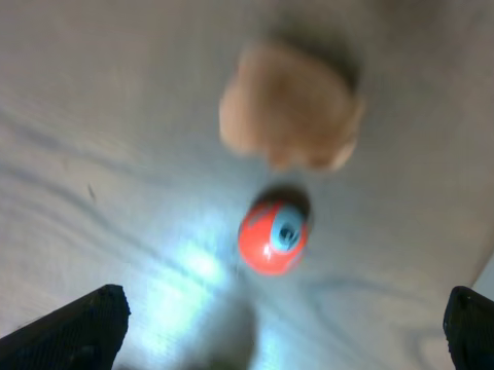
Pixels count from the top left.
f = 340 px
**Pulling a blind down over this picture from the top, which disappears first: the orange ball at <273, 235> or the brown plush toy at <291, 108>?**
The brown plush toy

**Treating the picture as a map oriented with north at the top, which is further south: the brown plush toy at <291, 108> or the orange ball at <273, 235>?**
The orange ball

